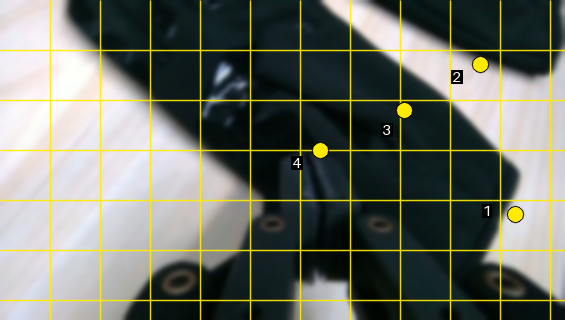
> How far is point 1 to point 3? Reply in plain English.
Close to 7.7 centimeters.
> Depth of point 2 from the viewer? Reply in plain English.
It's 16.9 centimeters away.
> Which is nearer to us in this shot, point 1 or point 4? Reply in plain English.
Point 4, I think.
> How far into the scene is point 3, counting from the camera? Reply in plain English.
That's 13.5 centimeters.
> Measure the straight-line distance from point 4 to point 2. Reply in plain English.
Straight line: 12.7 centimeters.
